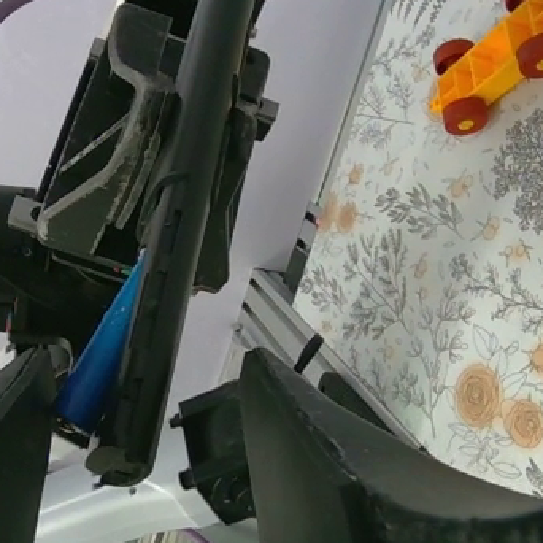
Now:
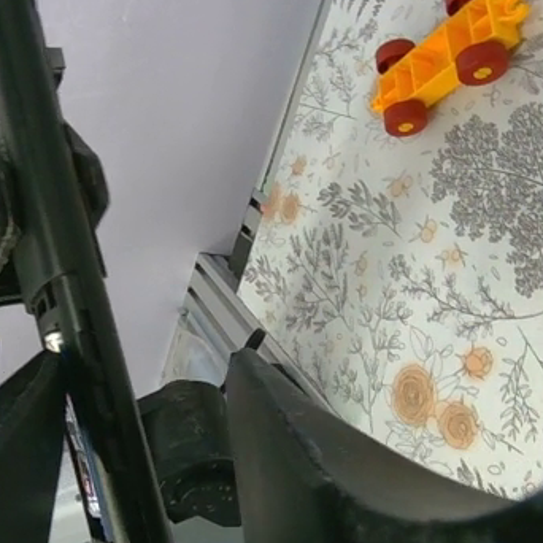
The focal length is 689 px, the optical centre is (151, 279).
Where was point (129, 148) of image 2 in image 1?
hidden
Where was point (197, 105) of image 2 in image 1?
hidden
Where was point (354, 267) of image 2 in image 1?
[414, 270]
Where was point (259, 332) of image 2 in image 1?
[314, 342]
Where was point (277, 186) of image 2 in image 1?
[333, 196]
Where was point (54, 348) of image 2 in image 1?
moved
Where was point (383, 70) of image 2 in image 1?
[441, 71]
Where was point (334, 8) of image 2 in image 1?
[390, 19]
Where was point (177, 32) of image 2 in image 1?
hidden
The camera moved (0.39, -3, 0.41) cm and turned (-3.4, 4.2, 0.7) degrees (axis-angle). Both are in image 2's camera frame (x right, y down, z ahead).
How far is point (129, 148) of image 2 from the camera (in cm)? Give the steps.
Match in image 1: hidden, so can't triangulate
Depth by eye ≈ 69.9 cm
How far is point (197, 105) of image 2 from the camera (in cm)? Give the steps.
Match in image 1: hidden, so can't triangulate
Depth by eye ≈ 69.9 cm
